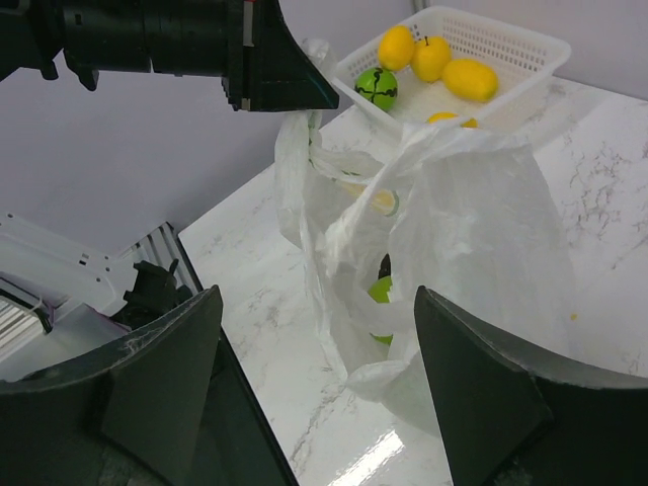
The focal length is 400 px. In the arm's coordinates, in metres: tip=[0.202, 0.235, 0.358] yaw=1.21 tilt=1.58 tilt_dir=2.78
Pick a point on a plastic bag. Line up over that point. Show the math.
Plastic bag: pixel (336, 197)
Where the gripper would land: (443, 477)
Error right in the image ≈ -0.024 m
Error up in the image ≈ 0.178 m
Image right, in the arm's axes = (cos(yaw), sin(yaw)) = (cos(1.21), sin(1.21)) = (0.353, 0.936)
Image up, in the arm's axes = (-sin(yaw), cos(yaw)) = (-0.936, 0.353)
Move = error right · image right + error up · image up = -0.024 · (0.353, 0.936) + 0.178 · (-0.936, 0.353) = (-0.175, 0.040) m
Goal = tip + move = (0.202, 0.235) + (-0.175, 0.040) = (0.027, 0.275) m
Distance to move = √((-0.175)² + 0.040²) = 0.180 m
Lined up already (within 0.02 m)? 0.180 ≥ 0.02, so no
